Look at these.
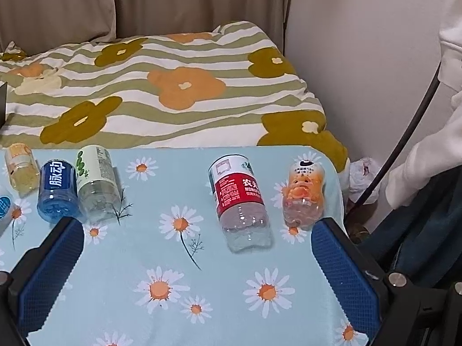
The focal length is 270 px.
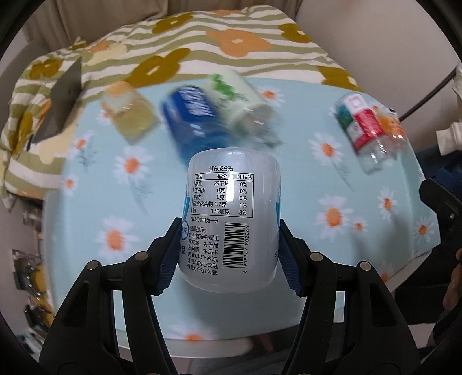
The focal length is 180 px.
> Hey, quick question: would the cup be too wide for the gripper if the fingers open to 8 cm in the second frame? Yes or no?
No.
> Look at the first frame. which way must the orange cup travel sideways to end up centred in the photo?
Left.
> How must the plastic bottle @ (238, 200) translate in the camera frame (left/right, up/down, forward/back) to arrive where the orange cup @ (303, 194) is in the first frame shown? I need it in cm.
Right: 9.0 cm, up: 0.5 cm, forward: 0.3 cm.
